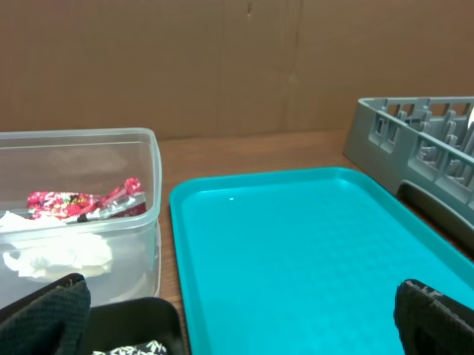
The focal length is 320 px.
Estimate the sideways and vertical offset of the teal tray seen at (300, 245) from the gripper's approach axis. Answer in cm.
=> 6.5cm to the right, 15.8cm down.
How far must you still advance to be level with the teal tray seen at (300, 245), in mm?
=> 226mm.
